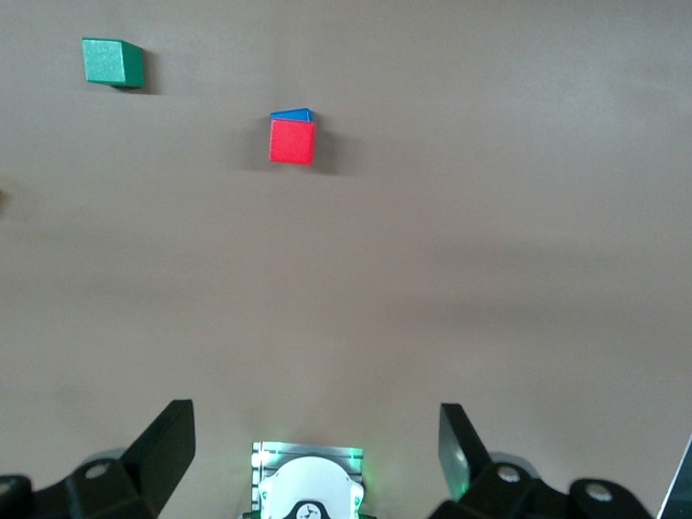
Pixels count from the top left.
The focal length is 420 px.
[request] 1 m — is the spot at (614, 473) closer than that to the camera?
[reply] Yes.
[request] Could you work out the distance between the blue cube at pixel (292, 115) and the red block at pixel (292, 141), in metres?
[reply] Around 0.054 m.
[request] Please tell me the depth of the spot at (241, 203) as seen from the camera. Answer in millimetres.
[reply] Around 607 mm.
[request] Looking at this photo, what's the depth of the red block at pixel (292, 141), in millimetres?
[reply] Around 494 mm.
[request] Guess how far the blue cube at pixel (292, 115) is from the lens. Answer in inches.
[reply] Around 20.7 in.
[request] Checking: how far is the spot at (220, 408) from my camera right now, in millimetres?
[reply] Around 709 mm.
